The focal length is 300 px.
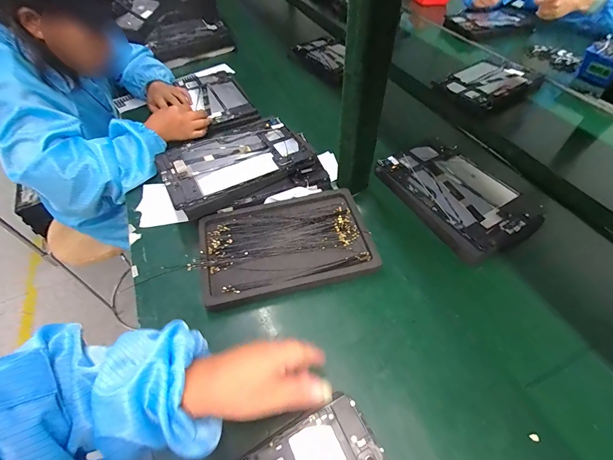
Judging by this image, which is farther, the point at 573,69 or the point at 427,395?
the point at 573,69

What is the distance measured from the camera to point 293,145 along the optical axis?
0.544 metres

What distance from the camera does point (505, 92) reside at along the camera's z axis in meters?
0.712

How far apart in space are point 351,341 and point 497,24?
1.108 m

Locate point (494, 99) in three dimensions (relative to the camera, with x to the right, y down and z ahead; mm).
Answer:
(432, -299, 697)

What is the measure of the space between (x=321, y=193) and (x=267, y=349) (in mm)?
287

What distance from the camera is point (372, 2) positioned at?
312 millimetres

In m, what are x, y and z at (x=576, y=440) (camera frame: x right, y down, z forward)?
(0.279, 0.218, 0.314)

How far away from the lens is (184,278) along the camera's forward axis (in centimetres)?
41.3

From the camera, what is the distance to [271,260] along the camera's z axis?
0.440 metres

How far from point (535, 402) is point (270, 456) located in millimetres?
293

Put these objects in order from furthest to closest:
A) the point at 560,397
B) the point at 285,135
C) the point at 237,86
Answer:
the point at 237,86
the point at 285,135
the point at 560,397

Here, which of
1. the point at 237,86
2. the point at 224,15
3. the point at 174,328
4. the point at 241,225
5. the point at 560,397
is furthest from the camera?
the point at 224,15

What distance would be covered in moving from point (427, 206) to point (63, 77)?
732 millimetres

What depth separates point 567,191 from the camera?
0.510m

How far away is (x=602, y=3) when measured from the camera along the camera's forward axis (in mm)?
861

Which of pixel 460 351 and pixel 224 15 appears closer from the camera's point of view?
pixel 460 351

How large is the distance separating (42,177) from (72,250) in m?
0.427

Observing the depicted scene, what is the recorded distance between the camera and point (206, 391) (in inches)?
10.47

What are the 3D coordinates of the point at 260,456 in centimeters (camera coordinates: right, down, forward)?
(-4.4, 21.4, 28.7)

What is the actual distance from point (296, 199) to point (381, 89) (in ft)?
0.680

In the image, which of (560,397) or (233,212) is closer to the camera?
(560,397)

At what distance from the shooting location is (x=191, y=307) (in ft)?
1.277
